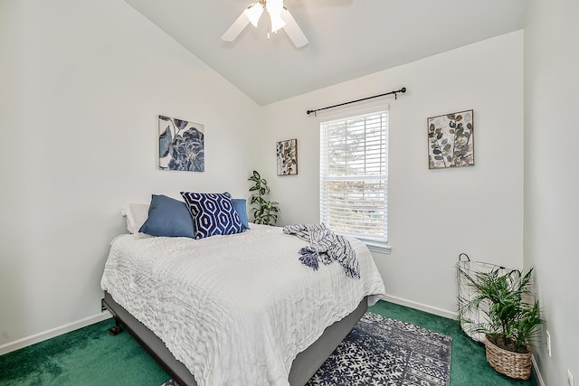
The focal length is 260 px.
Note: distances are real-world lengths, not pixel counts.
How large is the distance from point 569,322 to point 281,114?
3.46 metres

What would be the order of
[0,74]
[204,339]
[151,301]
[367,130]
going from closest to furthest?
[204,339] → [151,301] → [0,74] → [367,130]

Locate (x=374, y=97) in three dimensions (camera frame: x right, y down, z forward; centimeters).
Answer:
(95, -107, 284)

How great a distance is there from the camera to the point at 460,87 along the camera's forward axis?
2.36 m

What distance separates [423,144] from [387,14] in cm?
122

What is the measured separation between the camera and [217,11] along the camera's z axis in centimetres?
254

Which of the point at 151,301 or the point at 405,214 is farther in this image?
the point at 405,214

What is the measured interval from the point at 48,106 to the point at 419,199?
3.50m

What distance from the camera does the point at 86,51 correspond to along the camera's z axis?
2.38 meters

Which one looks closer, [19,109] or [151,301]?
[151,301]

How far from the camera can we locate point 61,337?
2.19m

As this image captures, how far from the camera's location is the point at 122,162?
8.56 ft

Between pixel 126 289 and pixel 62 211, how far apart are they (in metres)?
0.99

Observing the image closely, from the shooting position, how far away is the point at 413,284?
267 centimetres

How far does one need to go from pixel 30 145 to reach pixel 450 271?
385 cm

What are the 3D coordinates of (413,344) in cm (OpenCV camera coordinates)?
(99, 121, 203)

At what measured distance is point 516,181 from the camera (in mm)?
2129

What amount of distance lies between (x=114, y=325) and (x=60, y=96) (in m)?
2.12

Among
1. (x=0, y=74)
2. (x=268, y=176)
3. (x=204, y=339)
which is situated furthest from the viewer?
(x=268, y=176)

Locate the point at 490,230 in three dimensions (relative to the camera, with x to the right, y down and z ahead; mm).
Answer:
(1771, 334, 2244)

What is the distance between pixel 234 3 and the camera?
2428 mm

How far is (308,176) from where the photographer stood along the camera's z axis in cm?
350
